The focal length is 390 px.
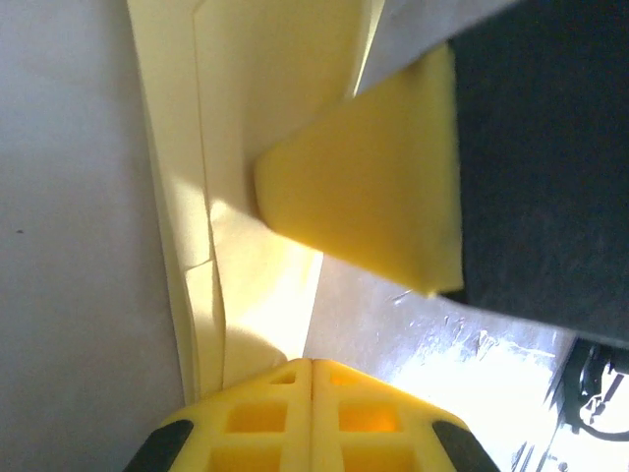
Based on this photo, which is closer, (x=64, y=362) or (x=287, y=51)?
(x=64, y=362)

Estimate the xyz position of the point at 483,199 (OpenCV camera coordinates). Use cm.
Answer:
(2.2, -0.5, 4.8)

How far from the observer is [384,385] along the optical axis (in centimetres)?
7.7

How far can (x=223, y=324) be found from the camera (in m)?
0.078

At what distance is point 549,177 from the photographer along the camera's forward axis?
43 millimetres

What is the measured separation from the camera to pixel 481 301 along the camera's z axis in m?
0.051

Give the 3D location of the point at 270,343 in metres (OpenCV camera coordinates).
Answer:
(-0.008, 0.023, 0.086)

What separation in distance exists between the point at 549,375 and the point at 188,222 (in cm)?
28.5

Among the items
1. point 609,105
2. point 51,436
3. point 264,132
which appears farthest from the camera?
point 264,132

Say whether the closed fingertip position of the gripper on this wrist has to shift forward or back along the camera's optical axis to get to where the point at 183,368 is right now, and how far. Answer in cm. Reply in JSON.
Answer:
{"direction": "back", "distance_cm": 1.9}

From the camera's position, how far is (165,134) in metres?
0.067

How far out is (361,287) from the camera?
0.110m

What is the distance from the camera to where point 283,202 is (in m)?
0.070

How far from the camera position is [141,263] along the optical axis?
67 millimetres

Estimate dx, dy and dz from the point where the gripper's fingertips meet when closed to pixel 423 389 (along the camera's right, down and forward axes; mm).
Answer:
(41, 21, 47)

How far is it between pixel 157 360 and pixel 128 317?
0.010 metres

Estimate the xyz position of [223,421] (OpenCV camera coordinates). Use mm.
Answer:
(-14, 31, 66)

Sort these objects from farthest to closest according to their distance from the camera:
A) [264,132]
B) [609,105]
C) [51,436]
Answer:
[264,132] > [51,436] > [609,105]

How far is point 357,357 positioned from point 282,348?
32 mm

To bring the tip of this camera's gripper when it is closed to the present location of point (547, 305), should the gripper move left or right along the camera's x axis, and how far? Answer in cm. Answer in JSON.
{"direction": "right", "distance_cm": 2.9}

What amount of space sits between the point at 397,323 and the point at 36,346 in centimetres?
9.8

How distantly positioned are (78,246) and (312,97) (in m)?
0.058

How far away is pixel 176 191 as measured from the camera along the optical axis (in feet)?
0.226

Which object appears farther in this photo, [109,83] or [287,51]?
[287,51]

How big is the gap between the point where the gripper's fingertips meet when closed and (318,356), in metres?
0.008

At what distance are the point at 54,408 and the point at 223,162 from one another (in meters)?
0.050
